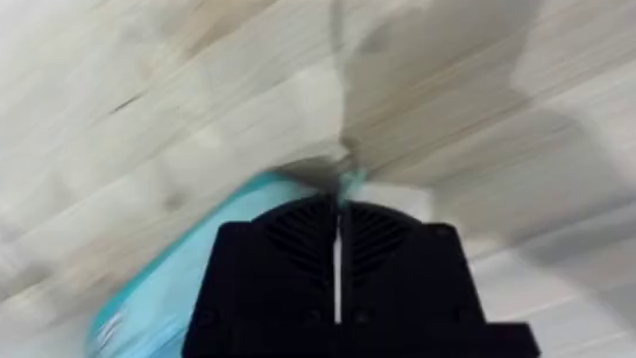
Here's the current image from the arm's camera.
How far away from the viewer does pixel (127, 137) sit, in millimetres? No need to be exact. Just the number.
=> 339
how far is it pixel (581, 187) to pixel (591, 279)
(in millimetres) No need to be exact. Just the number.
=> 73
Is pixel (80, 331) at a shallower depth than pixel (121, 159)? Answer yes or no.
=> No.
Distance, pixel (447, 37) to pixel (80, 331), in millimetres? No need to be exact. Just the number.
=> 421
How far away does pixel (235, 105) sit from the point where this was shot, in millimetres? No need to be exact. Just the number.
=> 310
